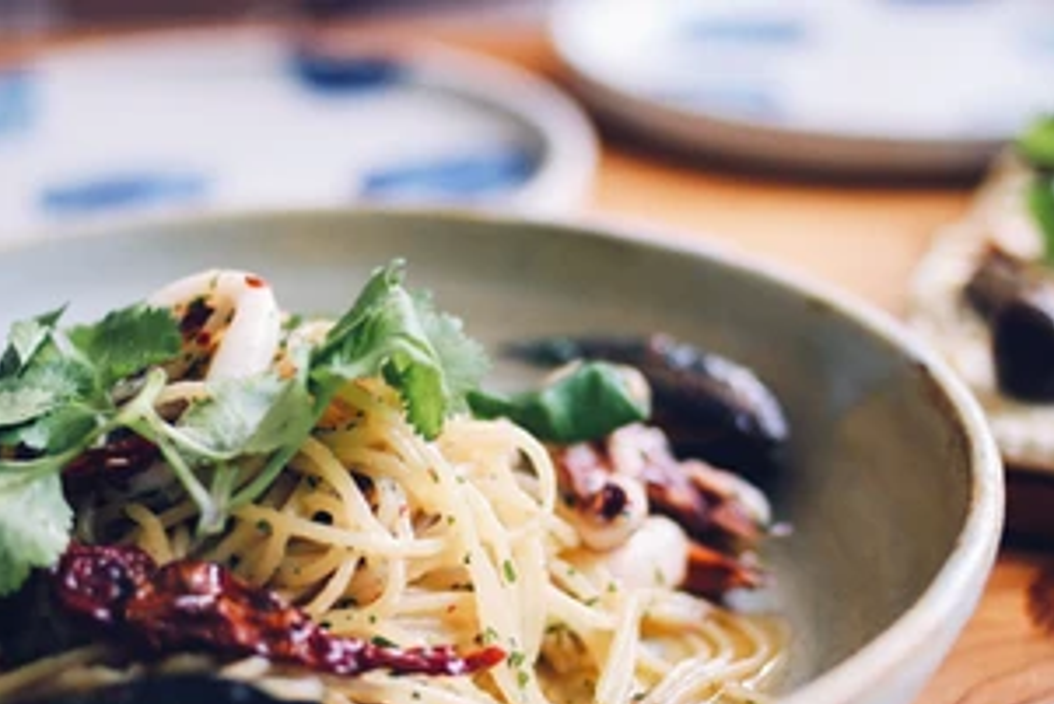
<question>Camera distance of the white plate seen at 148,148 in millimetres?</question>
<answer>around 598 millimeters</answer>
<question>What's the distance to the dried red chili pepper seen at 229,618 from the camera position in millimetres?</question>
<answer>around 327 millimeters</answer>
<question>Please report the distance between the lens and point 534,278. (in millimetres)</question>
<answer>around 449 millimeters</answer>
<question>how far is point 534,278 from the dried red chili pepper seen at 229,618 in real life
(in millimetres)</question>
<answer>around 145 millimeters</answer>
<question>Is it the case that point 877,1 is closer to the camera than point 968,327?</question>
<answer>nope</answer>
